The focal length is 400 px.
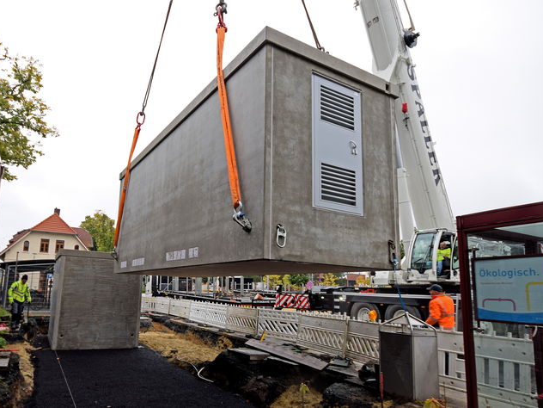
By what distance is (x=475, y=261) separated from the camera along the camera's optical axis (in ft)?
13.4

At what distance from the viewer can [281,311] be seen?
37.1ft

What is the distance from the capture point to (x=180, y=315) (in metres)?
17.9

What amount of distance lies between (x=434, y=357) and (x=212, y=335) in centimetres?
814

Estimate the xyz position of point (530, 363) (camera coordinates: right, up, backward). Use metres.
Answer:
(2.45, -1.51, -3.75)

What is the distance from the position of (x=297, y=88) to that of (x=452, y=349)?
4937 mm

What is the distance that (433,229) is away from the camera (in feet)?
39.7

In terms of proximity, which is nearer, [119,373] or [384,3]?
[119,373]

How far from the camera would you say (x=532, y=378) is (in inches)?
147

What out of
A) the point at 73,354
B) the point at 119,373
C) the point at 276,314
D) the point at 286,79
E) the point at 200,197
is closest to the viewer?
the point at 286,79

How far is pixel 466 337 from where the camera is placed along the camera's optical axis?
413 cm

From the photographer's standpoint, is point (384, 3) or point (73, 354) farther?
point (384, 3)

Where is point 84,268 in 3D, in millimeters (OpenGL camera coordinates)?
(-4587, -1593, -9974)

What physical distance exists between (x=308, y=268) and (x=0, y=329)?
9846 mm

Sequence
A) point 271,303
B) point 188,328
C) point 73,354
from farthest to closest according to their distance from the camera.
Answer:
point 271,303
point 188,328
point 73,354

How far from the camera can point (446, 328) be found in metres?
7.48

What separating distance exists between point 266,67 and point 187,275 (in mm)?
5539

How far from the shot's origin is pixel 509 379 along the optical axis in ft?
12.2

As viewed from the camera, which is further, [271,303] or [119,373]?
[271,303]

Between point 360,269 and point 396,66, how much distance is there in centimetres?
1027

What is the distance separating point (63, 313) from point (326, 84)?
854 centimetres

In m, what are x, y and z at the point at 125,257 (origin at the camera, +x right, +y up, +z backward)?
(-2.84, -1.04, -7.88)

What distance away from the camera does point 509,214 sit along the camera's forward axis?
380 cm
